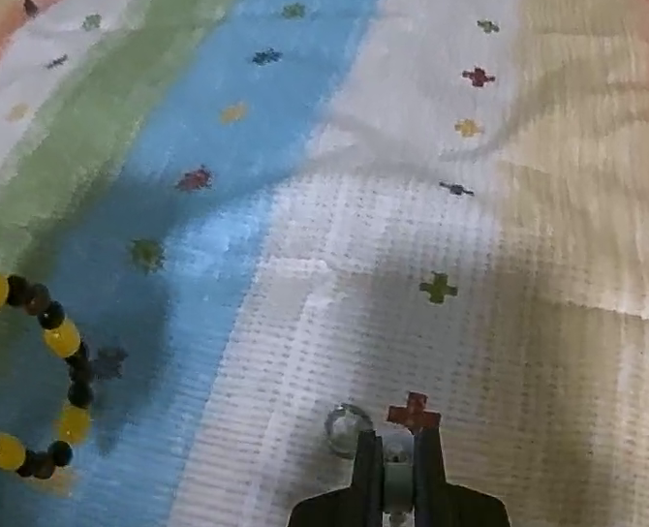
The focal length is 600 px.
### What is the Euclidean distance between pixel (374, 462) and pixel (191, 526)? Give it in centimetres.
approximately 13.0 centimetres

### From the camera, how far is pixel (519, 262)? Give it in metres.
approximately 0.248 metres

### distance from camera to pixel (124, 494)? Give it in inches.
approximately 8.5 inches

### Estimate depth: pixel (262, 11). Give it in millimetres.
approximately 425 millimetres

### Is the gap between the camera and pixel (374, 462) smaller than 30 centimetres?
yep

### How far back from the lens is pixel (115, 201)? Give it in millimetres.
approximately 320 millimetres

